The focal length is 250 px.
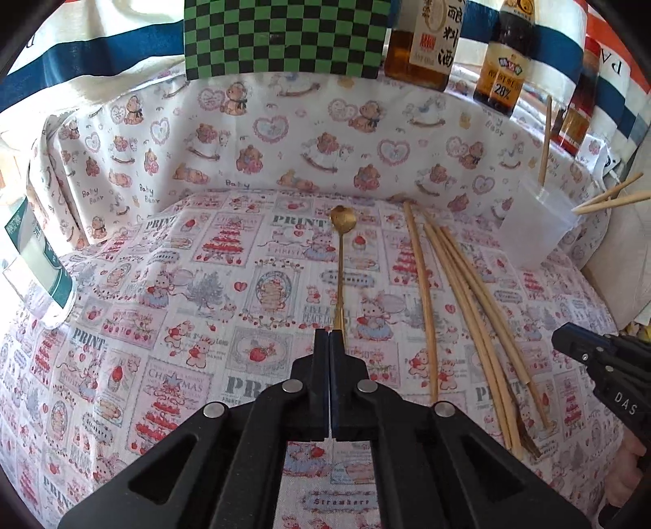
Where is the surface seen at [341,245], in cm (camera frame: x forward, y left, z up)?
(22.3, -1.6, 2.4)

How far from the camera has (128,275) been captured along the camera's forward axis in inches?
7.56

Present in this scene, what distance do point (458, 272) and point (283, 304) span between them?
0.541ft

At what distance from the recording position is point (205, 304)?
17.6cm

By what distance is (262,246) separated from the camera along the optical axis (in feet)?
0.728

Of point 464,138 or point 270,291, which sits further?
point 464,138

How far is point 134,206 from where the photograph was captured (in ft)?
0.917

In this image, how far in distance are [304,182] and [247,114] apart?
0.100 m

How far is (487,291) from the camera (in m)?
0.205

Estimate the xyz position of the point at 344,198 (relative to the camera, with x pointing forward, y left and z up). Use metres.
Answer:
(0.286, -0.023, 0.087)

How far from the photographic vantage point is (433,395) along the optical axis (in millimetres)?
145

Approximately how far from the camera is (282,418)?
0.189 ft

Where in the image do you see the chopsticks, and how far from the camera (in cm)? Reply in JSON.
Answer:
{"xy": [464, 301], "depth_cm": 19.7}

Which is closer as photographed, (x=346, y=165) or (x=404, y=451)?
(x=404, y=451)

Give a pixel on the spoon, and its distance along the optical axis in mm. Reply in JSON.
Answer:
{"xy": [341, 260], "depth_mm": 211}

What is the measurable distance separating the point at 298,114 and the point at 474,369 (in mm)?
277

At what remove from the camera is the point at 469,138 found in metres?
0.215

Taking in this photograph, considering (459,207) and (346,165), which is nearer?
(346,165)

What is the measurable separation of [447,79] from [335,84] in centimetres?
13.0
